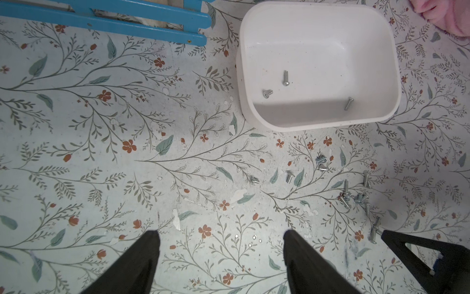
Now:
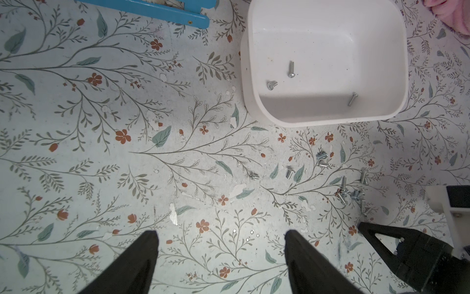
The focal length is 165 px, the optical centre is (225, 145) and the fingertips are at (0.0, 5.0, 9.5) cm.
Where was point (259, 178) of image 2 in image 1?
[259, 182]
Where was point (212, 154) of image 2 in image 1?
[212, 160]
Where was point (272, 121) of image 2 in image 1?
[267, 126]
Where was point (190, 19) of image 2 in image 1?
[189, 39]
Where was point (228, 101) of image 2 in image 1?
[226, 110]
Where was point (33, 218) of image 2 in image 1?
[47, 224]
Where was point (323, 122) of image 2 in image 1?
[318, 126]
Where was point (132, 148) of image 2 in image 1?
[137, 156]
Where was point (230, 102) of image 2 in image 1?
[228, 111]
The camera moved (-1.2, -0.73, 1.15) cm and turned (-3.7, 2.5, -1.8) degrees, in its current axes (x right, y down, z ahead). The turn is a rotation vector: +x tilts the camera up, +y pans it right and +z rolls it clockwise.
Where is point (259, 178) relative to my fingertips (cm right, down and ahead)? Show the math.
In image 1: (259, 182)
Lens distortion: small
With the camera's turn undone = (259, 182) rotated by (3.7, -2.5, 1.8) degrees = (250, 172)
Parallax in x = 250 - 259 = -9 px, too small to triangulate
Depth ≈ 26.0 cm
Right of the camera ≈ 5.4 cm
Down from the camera ≈ 4.8 cm
From the fingertips = (right, down, depth) - fingertips = (5.4, 4.8, 26.0) - (0.0, 5.0, 9.5) = (5.4, -0.2, 16.5) cm
Between the fingers? no
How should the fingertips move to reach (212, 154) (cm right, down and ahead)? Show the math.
In image 1: (212, 160)
Lens distortion: small
With the camera's turn undone = (212, 160) rotated by (3.7, -2.5, 1.8) degrees = (204, 149)
Parallax in x = 204 - 212 = -8 px, too small to triangulate
Depth ≈ 24.8 cm
Right of the camera ≈ -1.9 cm
Down from the camera ≈ 1.2 cm
From the fingertips = (right, down, depth) - fingertips = (-1.9, 1.2, 24.8) - (0.0, 5.0, 9.5) = (-1.9, -3.8, 15.3) cm
Between the fingers? no
